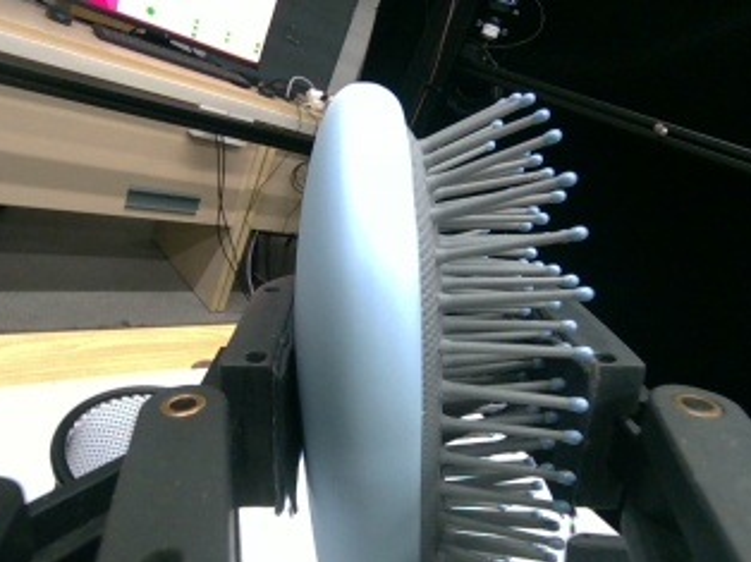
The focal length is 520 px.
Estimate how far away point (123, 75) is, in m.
1.213
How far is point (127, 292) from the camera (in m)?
1.680
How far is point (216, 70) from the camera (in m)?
1.546
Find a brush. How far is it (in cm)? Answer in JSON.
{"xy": [422, 474], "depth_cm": 7.1}
